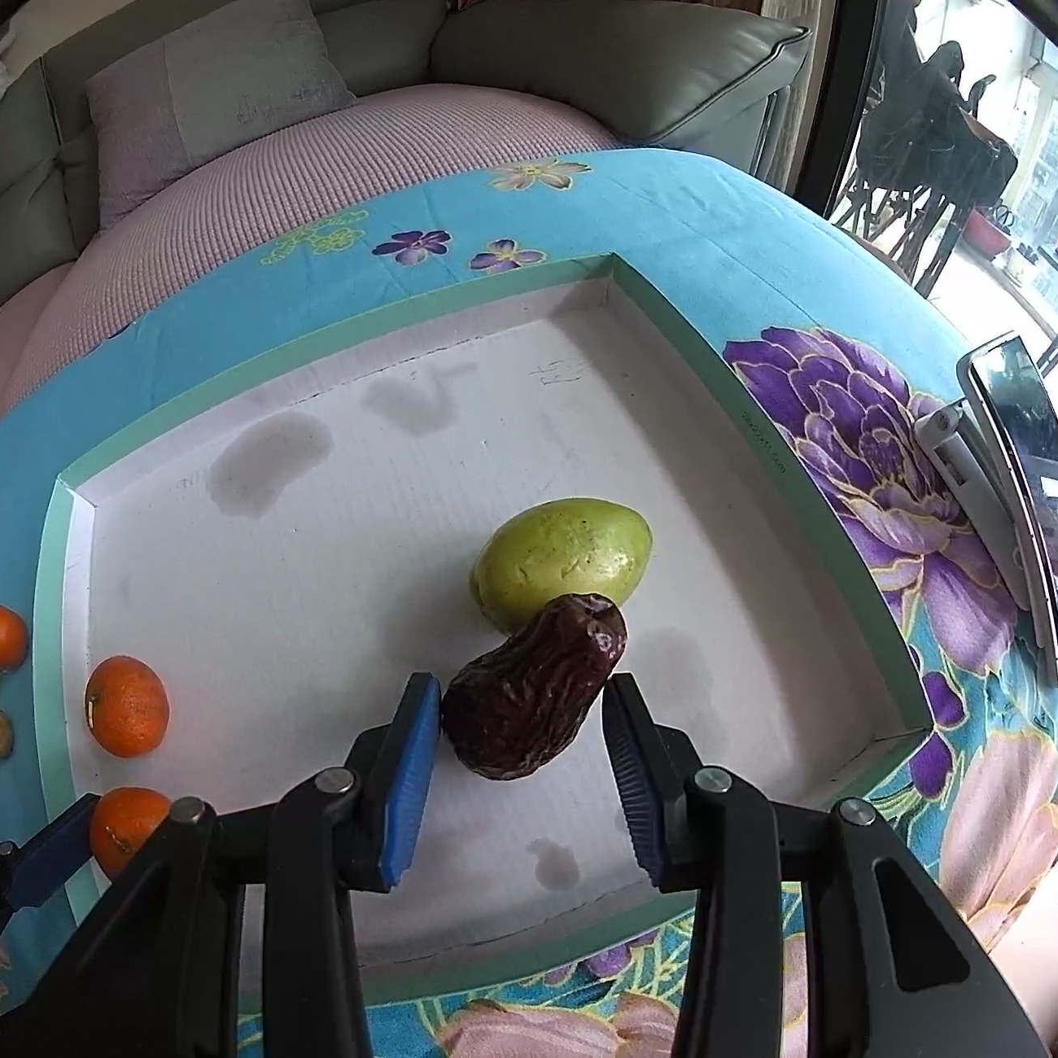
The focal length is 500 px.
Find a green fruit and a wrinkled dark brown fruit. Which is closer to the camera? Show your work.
Green fruit: pixel (557, 548), depth: about 13.0 cm
Wrinkled dark brown fruit: pixel (517, 706), depth: about 11.0 cm
Depths: 11.0 < 13.0
Answer: wrinkled dark brown fruit
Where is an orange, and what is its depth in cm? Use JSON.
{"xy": [128, 710], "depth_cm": 12.3}
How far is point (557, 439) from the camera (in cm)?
18.8
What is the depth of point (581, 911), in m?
0.12
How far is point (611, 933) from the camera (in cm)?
10.1
